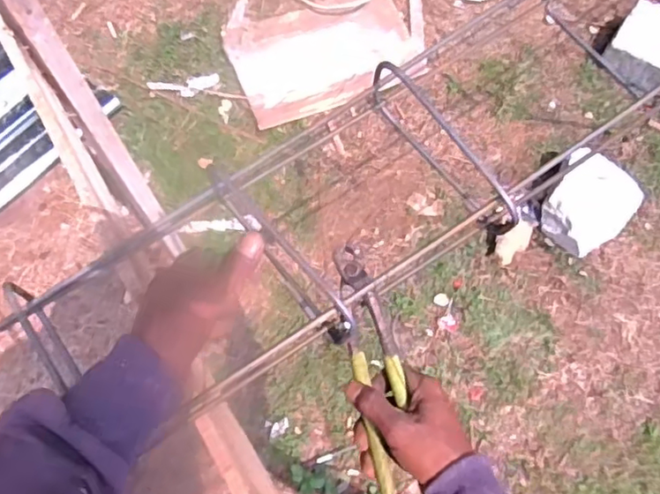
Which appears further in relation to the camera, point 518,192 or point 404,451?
point 518,192

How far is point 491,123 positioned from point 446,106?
125 mm

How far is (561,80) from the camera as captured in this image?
1.633 metres

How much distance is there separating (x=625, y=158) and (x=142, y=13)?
1.346 metres

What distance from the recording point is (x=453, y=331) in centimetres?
140.6

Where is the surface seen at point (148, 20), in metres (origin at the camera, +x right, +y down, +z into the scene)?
(-0.503, -0.628, 1.620)

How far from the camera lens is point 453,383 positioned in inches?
54.71

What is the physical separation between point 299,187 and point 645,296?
865 millimetres

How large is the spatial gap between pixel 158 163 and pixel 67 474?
1232 millimetres

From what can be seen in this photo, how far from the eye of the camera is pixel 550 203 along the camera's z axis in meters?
1.452

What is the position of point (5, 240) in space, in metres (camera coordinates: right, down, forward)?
(-0.770, -0.016, 1.388)

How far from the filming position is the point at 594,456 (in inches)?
53.45

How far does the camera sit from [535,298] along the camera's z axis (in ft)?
4.776

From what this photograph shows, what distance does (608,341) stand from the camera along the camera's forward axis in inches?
56.44

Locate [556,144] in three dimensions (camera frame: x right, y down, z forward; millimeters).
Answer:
(578, -265, 1567)

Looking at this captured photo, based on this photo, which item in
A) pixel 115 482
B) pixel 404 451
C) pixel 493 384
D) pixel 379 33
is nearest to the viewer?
pixel 115 482

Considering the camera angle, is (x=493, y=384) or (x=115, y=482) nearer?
(x=115, y=482)

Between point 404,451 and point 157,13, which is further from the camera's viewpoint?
point 157,13

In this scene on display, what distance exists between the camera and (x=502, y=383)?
54.58 inches

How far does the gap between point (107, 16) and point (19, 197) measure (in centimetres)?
57.6

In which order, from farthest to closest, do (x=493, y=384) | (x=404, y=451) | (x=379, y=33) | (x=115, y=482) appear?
1. (x=379, y=33)
2. (x=493, y=384)
3. (x=404, y=451)
4. (x=115, y=482)

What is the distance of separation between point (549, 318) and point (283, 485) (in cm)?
71.3

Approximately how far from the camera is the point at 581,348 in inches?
55.93
